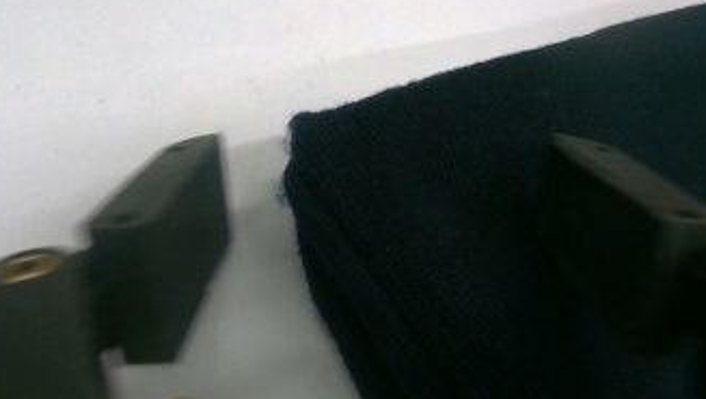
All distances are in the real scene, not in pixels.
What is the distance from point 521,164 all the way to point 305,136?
49 millimetres

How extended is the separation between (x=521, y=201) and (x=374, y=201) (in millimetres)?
34

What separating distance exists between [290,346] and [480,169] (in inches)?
2.16

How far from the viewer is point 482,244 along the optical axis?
3.75 inches

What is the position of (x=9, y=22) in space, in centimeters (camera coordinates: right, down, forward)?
(-8.7, -4.5, 12.0)

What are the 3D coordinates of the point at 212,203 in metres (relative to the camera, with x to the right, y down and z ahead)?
(-0.027, 0.001, 0.090)

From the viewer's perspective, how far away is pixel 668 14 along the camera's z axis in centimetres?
14.5

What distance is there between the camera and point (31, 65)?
0.115 m

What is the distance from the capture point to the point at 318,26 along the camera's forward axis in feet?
0.452

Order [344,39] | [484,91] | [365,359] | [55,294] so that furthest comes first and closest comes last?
[344,39], [484,91], [365,359], [55,294]

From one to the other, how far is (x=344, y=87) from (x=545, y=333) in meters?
0.080

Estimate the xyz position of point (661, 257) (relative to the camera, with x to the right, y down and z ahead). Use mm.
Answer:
(47, 9, 70)

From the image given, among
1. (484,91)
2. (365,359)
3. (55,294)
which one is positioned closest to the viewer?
(55,294)

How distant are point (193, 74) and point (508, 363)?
0.101 metres

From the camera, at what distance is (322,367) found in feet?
0.291

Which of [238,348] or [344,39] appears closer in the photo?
[238,348]

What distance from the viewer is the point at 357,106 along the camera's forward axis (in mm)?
101

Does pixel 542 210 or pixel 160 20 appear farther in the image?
pixel 160 20

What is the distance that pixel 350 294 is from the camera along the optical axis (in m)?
0.087

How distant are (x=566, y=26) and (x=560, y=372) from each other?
12.2 cm

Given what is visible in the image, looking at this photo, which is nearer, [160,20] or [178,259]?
[178,259]

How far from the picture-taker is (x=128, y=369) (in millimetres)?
88

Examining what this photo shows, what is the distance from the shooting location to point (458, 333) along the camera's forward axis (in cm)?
8.4
